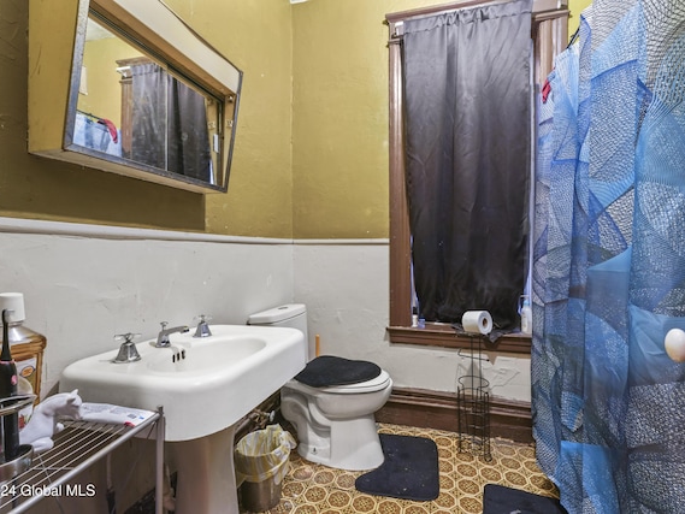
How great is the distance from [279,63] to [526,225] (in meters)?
1.63

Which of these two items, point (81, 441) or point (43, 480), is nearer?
point (43, 480)

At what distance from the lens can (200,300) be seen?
1452 millimetres

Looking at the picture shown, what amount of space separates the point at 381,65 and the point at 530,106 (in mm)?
845

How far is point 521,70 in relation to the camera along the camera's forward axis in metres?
1.78

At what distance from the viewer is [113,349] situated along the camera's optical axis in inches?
43.9

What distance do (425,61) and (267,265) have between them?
1387mm

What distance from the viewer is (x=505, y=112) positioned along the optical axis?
181 centimetres

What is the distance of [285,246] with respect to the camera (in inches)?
84.3

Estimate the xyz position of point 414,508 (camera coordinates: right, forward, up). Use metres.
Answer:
(0.28, 1.38, -0.97)

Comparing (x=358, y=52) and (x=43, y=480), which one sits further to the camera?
(x=358, y=52)

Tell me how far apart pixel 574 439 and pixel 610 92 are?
1154 millimetres

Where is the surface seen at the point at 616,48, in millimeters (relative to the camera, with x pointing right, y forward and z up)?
(761, 969, 577)

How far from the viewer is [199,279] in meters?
1.44

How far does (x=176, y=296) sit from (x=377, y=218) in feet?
3.79

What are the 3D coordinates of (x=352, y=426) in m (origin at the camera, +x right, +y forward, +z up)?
(0.05, 1.68, -0.79)

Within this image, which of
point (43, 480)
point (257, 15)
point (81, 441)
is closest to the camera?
point (43, 480)

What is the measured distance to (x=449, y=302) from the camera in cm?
197

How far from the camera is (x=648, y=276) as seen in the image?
2.70 feet

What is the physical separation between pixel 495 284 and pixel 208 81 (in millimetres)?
1614

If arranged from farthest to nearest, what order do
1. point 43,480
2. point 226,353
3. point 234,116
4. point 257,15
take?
point 257,15, point 234,116, point 226,353, point 43,480

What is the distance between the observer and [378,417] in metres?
2.09
